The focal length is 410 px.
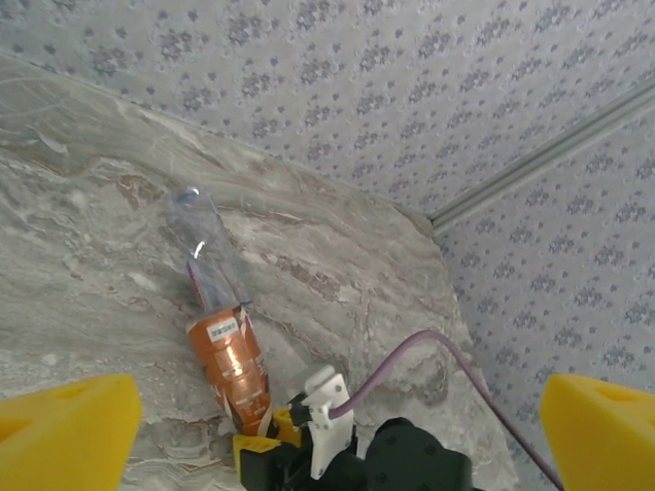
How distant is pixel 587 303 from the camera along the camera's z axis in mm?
755

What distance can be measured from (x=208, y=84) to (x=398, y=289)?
1.533 ft

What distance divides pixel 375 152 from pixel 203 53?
357mm

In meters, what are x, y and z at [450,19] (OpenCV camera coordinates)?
(0.166, -0.306, 0.539)

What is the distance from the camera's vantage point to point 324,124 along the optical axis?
2.201 ft

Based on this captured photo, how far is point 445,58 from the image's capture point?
0.596m

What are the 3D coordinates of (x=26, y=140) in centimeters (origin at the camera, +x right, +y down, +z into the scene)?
(-31.6, -11.0, 42.4)

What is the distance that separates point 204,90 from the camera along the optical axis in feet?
1.860

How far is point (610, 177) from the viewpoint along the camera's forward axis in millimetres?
763

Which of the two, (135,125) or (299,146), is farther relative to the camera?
(299,146)

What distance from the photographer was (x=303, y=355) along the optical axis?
1.751 feet

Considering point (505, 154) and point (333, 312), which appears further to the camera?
point (505, 154)

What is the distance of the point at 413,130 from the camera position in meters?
0.726

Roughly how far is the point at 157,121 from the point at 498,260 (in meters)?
0.740

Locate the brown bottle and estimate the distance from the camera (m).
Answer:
(228, 358), 0.366 m

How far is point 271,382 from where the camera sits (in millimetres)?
484

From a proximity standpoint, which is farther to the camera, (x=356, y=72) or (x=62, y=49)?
(x=356, y=72)

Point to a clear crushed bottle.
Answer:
(200, 245)

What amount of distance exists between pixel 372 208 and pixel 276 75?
345 mm
